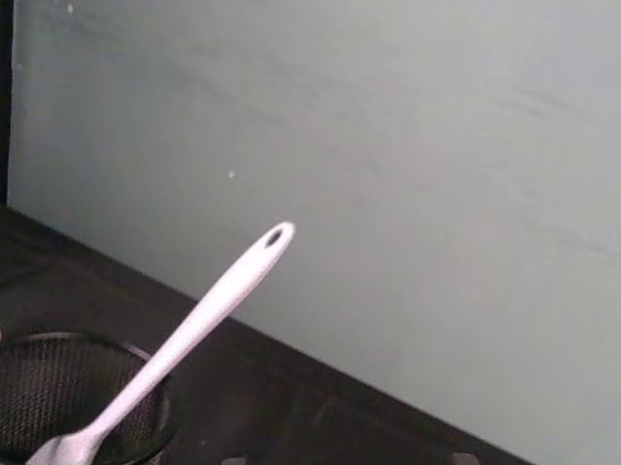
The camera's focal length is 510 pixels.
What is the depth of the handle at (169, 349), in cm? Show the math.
Actual span ≈ 13.9 cm
Endpoints: (88, 431), (294, 226)
Apparent span = sqrt((294 - 88)^2 + (431 - 226)^2) = 291 px
Distance = focal length * actual span / apparent span = 510 * 13.9 / 291 = 24.4 cm
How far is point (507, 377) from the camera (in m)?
0.752
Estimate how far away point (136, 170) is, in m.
0.822
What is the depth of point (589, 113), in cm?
60.6
